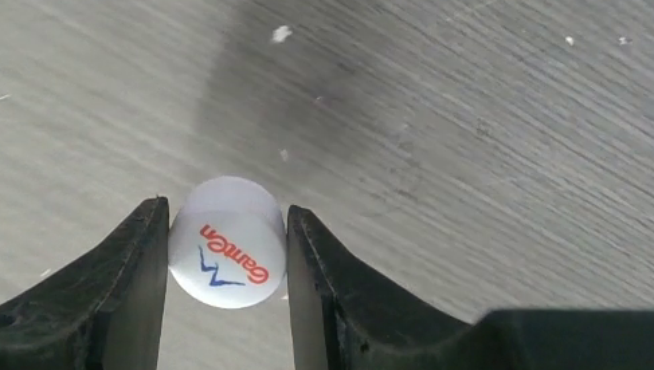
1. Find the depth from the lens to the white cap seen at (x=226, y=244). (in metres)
0.136 metres.
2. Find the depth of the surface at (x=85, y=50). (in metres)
0.158 metres.
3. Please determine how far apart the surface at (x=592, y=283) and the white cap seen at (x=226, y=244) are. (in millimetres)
120 millimetres.
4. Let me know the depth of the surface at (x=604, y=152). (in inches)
6.6 inches.
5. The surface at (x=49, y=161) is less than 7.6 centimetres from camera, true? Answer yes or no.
No.
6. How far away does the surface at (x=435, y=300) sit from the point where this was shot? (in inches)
8.0 inches.
